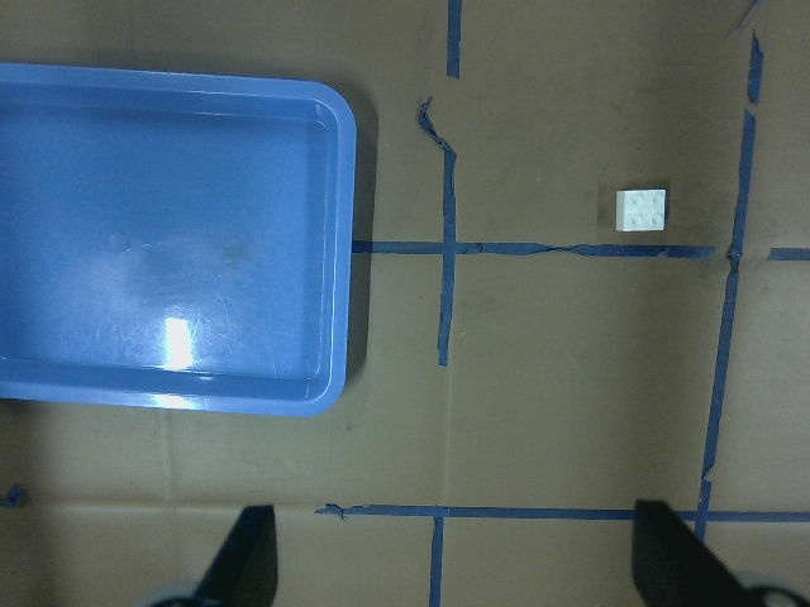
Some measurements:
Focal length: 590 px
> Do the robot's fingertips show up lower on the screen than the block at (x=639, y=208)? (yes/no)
Yes.
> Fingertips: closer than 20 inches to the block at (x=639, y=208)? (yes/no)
Yes.
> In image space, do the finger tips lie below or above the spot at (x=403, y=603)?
Above.
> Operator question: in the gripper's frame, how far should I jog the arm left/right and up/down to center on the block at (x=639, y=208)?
Right: 6.7 inches / up: 4.1 inches.
